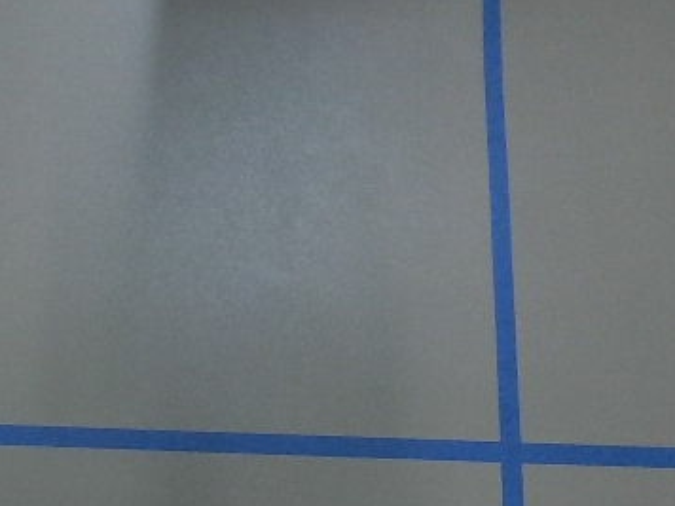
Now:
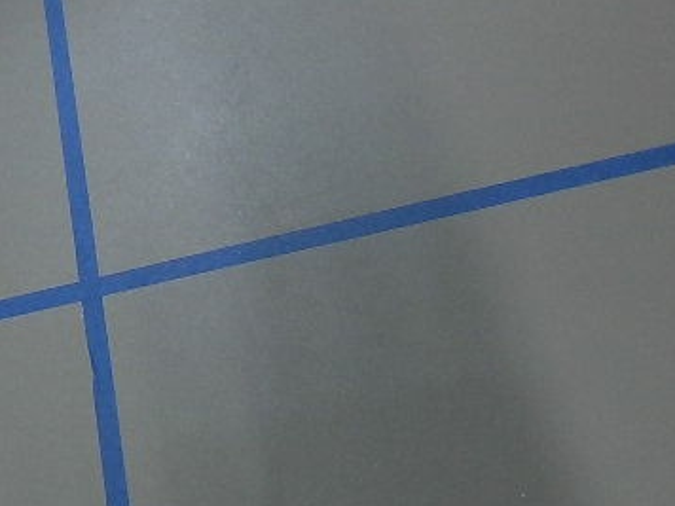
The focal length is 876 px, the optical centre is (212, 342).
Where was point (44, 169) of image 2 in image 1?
[473, 312]
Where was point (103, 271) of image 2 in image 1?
[526, 438]
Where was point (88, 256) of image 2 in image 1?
[511, 417]
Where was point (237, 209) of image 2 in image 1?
[667, 410]
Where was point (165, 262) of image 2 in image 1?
[589, 445]
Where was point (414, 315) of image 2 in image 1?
out of view
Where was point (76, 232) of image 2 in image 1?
[501, 388]
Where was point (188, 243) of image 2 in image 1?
[614, 432]
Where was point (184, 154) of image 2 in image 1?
[618, 337]
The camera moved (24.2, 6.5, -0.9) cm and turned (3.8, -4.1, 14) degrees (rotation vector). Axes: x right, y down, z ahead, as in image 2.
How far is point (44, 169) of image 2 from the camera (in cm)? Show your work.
In image 1: (473, 312)
Lens distortion: small
With the camera's turn undone = (473, 312) rotated by (-3.8, 4.1, -14) degrees = (533, 298)
Shift in x = 533 - 44 = 489 px
Pixels from centre = 533 - 212 = 321 px
Depth = (focal length · move right - pixels from centre · move ahead) / shift = (876 · 24.2 - 321 · (-0.9)) / 489 = (21199.2 - (-288.9)) / 489 = 21488.1 / 489 = 43.9 cm
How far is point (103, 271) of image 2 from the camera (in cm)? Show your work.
In image 1: (526, 438)
Lens distortion: small
With the camera's turn undone = (526, 438) rotated by (-3.8, 4.1, -14) degrees = (622, 411)
Shift in x = 622 - 103 = 519 px
Pixels from centre = 622 - 212 = 410 px
Depth = (focal length · move right - pixels from centre · move ahead) / shift = (876 · 24.2 - 410 · (-0.9)) / 519 = (21199.2 - (-369)) / 519 = 21568.2 / 519 = 41.6 cm
